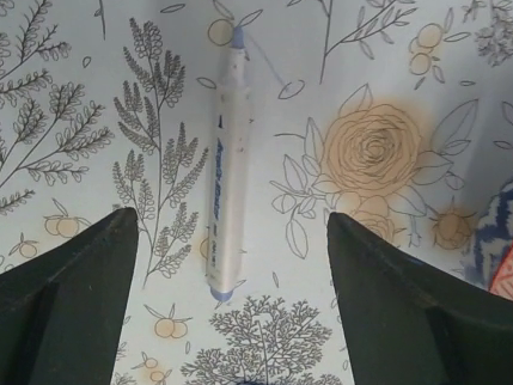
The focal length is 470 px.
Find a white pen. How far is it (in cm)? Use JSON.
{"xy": [234, 92], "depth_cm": 16.6}
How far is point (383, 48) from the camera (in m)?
0.174
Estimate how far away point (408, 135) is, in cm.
18.8
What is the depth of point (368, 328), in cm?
10.3
